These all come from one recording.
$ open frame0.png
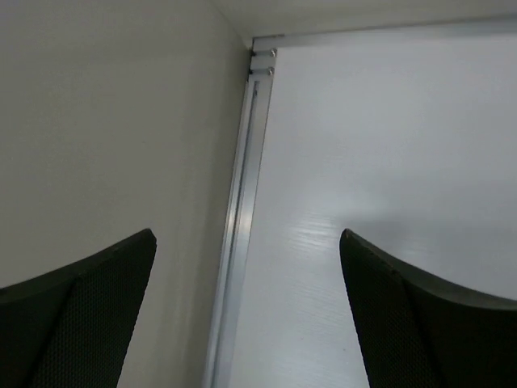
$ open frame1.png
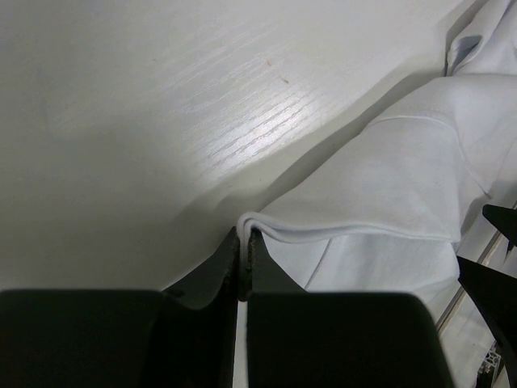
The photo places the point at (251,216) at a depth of 0.15 m.
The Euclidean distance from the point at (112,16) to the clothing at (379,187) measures 0.14 m.
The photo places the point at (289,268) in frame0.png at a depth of 0.44 m.
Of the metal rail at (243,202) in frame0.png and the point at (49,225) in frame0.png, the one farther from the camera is the metal rail at (243,202) in frame0.png.
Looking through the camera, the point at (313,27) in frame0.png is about 0.45 m away.
